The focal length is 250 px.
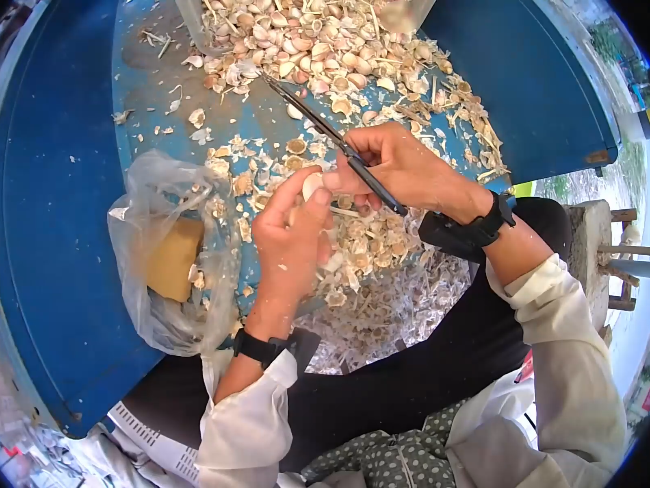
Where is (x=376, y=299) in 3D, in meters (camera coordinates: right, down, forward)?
(0.114, 0.121, 0.532)

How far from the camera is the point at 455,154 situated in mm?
343

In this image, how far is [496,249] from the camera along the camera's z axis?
0.695 ft

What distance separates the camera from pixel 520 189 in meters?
0.632

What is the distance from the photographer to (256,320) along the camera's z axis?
0.732ft

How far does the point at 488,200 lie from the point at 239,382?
293mm

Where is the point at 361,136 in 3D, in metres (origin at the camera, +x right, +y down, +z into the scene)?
(0.034, -0.097, 0.210)

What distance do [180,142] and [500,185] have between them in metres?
0.523

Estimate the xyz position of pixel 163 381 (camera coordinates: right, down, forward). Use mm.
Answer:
(-195, 169, 225)

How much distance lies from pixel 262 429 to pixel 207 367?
9.2 cm

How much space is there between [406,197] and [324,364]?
0.544m

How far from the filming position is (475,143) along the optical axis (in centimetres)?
34.6

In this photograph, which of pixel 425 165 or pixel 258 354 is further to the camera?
pixel 258 354

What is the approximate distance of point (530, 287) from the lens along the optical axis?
184 mm

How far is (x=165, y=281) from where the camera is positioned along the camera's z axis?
0.816 feet

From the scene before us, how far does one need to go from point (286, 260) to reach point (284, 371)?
0.112 m

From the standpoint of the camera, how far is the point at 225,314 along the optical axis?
26.5 centimetres

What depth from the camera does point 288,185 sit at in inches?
9.01

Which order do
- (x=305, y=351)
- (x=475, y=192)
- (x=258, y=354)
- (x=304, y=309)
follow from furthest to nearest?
1. (x=304, y=309)
2. (x=305, y=351)
3. (x=258, y=354)
4. (x=475, y=192)

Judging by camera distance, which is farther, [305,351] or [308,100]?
[308,100]

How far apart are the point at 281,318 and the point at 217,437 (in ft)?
0.489

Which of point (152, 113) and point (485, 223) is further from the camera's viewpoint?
point (152, 113)

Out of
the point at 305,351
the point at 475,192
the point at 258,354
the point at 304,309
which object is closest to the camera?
the point at 475,192
